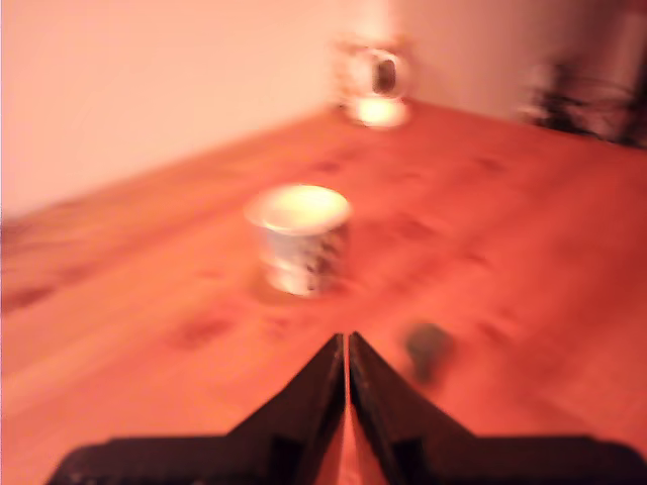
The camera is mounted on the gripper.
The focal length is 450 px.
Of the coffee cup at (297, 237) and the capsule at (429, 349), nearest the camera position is the capsule.
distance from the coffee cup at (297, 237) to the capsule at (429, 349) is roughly 14.9 cm
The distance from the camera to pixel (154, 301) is 45.3 cm.
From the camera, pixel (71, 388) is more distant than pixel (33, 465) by 5.4 cm.
